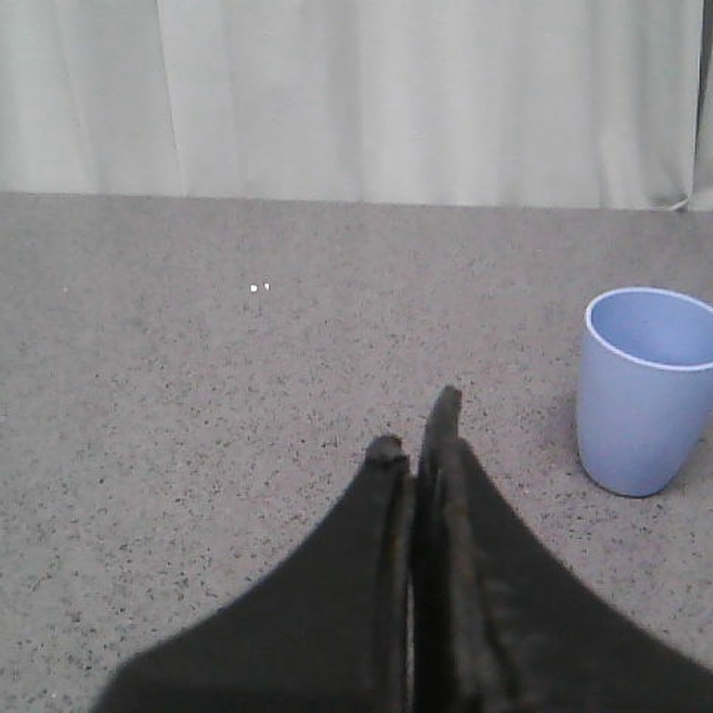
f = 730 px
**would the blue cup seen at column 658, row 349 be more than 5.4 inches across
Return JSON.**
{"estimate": false}

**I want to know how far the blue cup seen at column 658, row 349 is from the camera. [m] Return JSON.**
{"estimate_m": 0.436}

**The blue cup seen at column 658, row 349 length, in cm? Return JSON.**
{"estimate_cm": 11.9}

